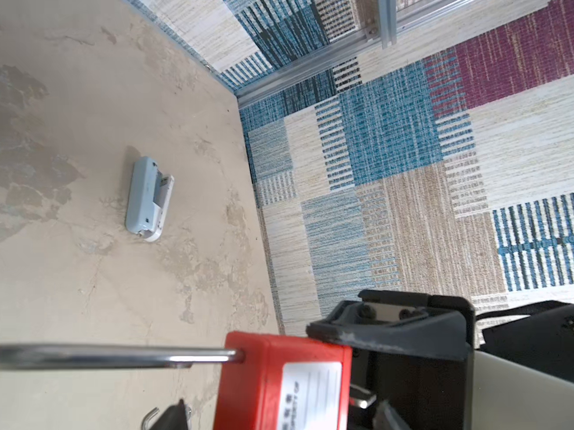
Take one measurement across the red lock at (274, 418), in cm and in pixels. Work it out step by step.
Physical size ≈ 4.7 cm
Endpoints: (215, 413), (346, 426)
Size in pixels = √((346 - 215)² + (426 - 413)²) = 132 px
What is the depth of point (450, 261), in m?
0.641
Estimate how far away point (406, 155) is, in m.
0.667
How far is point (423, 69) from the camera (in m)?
0.645
